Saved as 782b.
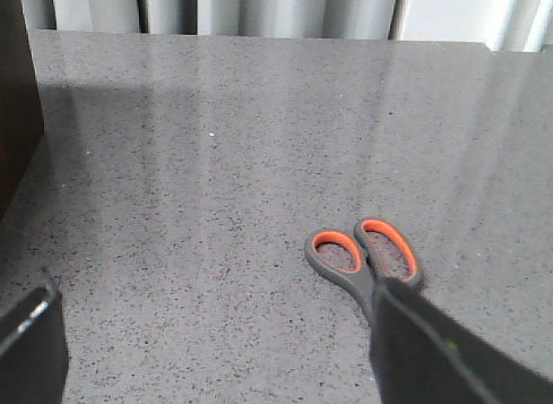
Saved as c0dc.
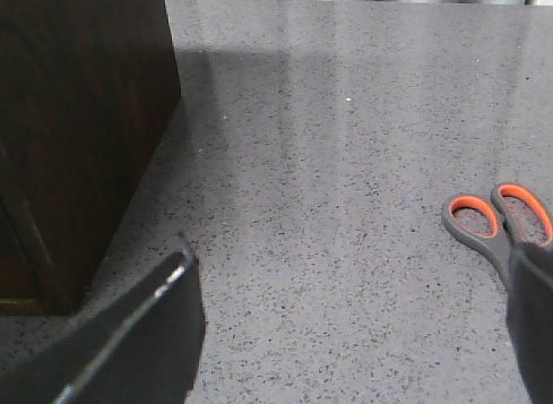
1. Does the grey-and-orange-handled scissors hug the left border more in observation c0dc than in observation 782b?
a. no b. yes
a.
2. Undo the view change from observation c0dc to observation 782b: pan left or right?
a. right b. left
b.
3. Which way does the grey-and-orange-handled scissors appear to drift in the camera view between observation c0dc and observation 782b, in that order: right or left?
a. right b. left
b.
